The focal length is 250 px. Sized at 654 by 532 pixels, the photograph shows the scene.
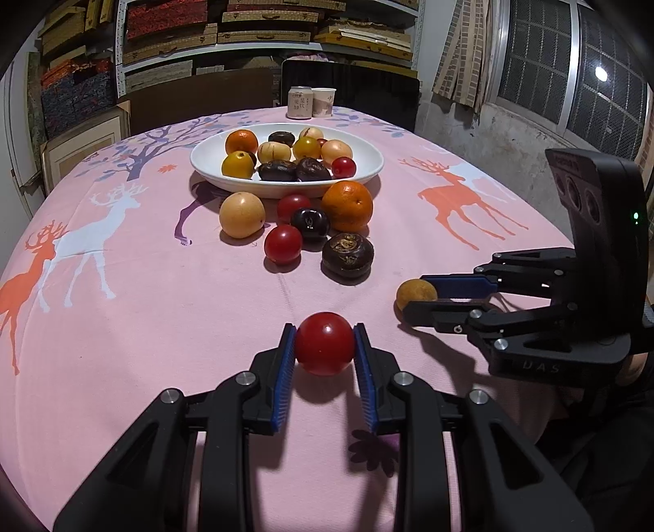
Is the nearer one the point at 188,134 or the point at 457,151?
the point at 188,134

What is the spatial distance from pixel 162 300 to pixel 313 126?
14.80 inches

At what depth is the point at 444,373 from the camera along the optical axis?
136 millimetres

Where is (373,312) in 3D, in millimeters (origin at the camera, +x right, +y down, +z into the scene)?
(35, 29, 169)

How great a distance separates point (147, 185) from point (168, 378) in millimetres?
288

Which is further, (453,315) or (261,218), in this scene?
(261,218)

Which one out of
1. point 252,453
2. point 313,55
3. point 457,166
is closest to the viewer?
point 252,453

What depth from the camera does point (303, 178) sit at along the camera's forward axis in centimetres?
24.6

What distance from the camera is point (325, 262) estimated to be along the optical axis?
18.7cm

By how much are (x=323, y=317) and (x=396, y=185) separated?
0.266 meters

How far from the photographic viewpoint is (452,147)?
4.706 feet

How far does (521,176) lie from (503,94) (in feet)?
1.967

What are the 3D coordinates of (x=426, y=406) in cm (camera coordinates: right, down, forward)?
(3.1, 4.1, 6.2)

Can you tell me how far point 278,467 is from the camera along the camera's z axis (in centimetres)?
9.2

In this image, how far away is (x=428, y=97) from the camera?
1.414 m

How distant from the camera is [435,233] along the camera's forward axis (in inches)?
9.70

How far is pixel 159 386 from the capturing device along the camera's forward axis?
0.366 feet

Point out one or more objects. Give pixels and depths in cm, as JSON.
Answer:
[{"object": "small red fruit", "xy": [325, 348], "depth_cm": 10.3}]
